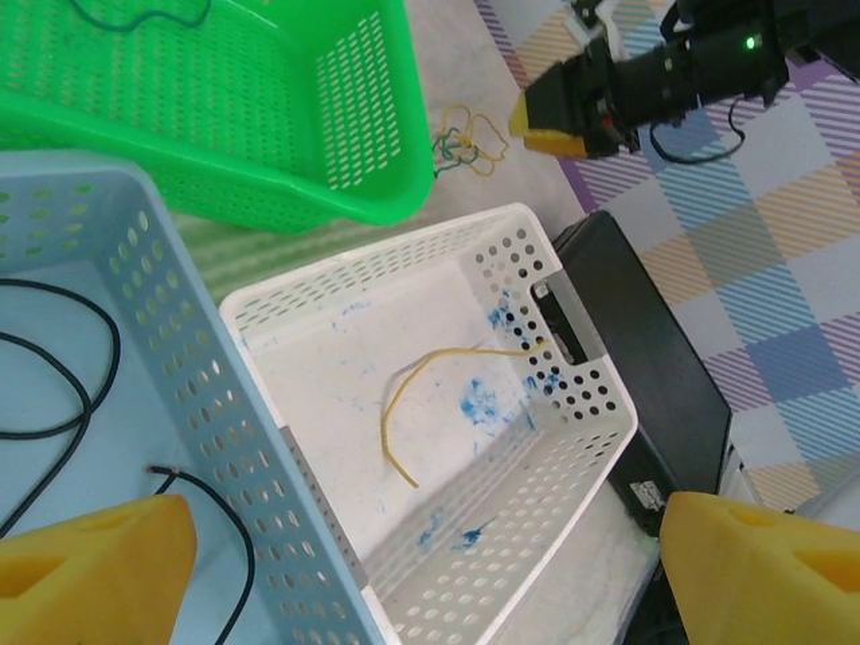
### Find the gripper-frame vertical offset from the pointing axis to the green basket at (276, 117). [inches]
1.5 in up

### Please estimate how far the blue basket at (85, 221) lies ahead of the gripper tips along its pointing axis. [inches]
6.6 in

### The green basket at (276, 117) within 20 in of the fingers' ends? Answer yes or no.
Yes

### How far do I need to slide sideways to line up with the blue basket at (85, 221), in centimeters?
15.5 cm left

